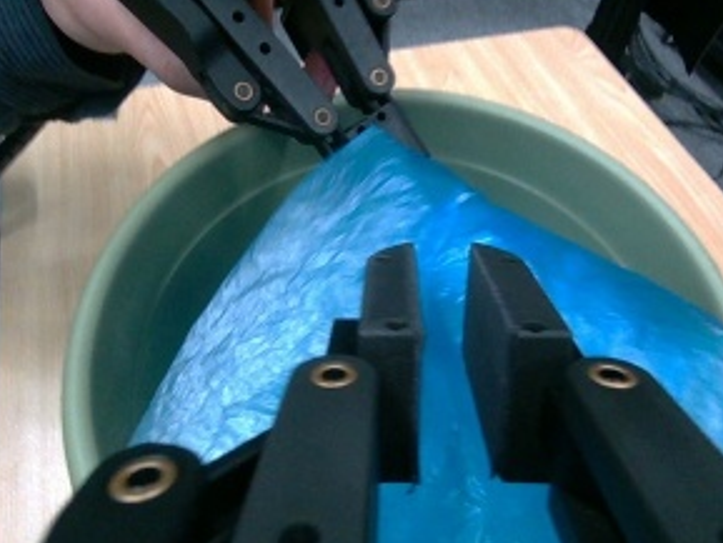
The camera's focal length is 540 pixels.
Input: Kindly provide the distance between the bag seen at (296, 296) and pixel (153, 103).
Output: 0.423 meters
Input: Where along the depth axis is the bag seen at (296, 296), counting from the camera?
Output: 0.147 meters
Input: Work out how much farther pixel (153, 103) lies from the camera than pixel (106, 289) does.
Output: 0.324 meters
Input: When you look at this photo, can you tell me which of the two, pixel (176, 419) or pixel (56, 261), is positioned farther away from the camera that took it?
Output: pixel (56, 261)
